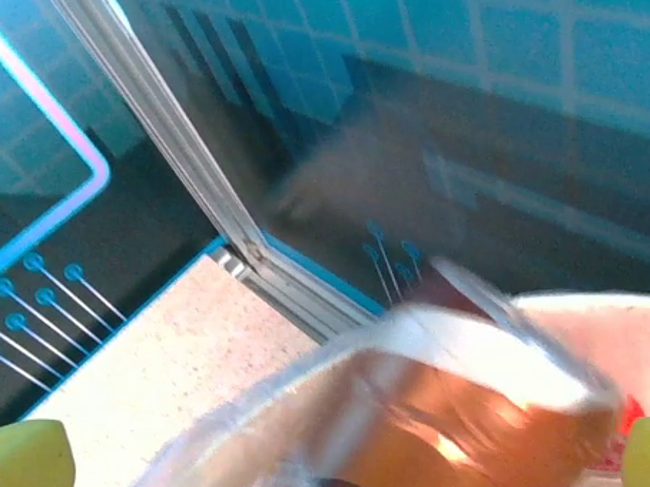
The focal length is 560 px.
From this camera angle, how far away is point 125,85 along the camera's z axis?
0.541 m

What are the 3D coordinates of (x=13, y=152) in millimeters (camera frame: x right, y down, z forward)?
(-284, -83, 513)

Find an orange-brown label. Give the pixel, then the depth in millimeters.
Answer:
(478, 440), 122 millimeters

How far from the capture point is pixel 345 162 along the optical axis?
382 mm

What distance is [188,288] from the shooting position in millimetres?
648

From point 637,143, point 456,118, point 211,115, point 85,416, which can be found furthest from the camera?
point 85,416

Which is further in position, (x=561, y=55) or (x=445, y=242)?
(x=445, y=242)

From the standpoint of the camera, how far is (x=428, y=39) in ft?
0.765

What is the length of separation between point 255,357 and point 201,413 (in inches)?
2.84

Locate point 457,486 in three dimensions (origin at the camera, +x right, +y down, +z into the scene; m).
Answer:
(0.029, 0.053, 0.121)

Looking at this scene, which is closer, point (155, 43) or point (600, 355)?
point (600, 355)

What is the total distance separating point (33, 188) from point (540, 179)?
474 mm

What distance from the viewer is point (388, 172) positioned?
346mm

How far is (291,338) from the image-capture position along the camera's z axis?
0.554 metres

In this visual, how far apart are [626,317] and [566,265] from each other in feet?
0.428

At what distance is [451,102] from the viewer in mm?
252

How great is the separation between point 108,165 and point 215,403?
263 millimetres

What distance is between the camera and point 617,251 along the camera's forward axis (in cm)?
24.2
